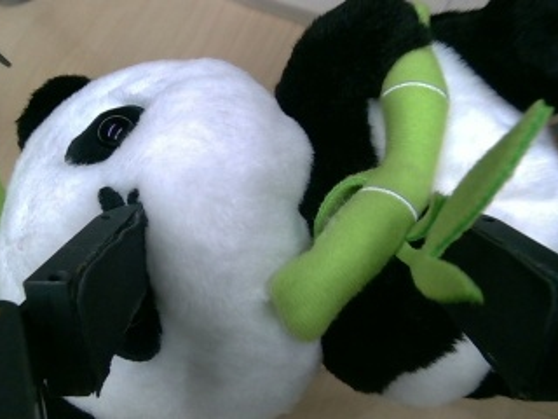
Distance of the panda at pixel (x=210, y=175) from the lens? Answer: Estimated at 104 mm.
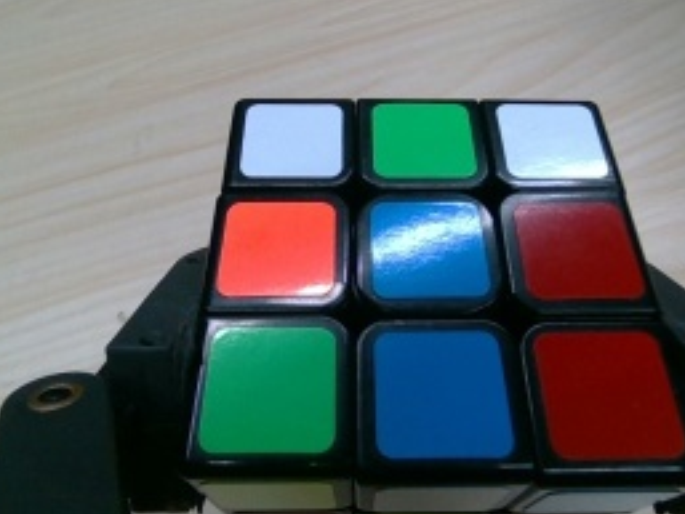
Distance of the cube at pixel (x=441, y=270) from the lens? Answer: Estimated at 73 mm.
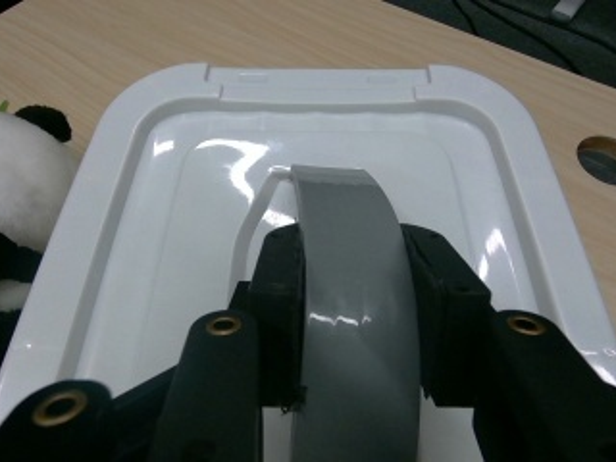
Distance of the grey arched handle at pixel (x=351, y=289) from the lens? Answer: Estimated at 89 mm.
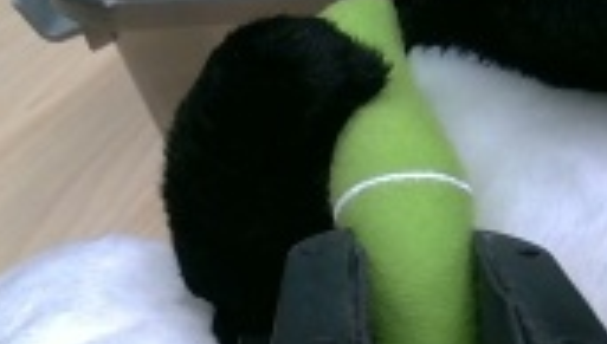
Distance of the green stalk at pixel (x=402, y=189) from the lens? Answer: Estimated at 110 mm.
